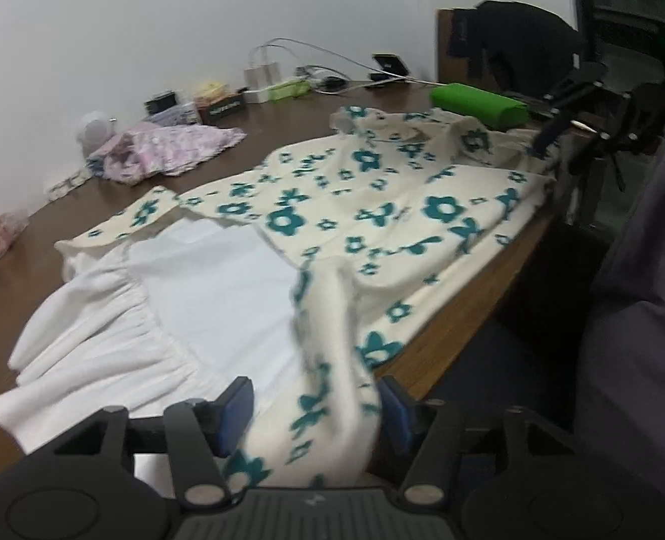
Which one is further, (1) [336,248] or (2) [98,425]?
(1) [336,248]

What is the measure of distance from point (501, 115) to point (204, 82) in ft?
2.154

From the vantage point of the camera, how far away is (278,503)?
0.180 ft

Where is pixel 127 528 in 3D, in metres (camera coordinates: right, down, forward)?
(-0.033, 0.041, 0.043)

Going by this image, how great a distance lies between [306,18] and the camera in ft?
2.722

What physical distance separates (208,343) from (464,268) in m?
0.161

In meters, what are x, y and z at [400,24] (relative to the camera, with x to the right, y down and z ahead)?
(0.225, -0.794, 1.012)

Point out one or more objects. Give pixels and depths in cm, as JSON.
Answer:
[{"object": "dress", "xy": [365, 196], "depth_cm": 29.2}]

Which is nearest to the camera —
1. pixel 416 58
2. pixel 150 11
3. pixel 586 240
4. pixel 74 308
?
pixel 74 308

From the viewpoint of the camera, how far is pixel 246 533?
47mm

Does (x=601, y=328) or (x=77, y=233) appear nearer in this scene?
(x=601, y=328)

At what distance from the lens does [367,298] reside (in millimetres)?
205

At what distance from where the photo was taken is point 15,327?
0.907 feet

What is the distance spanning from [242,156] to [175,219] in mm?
217

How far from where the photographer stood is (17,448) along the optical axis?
17.3 cm

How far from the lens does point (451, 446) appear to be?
0.245ft

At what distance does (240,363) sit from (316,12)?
98.2 centimetres

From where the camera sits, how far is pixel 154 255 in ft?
0.805
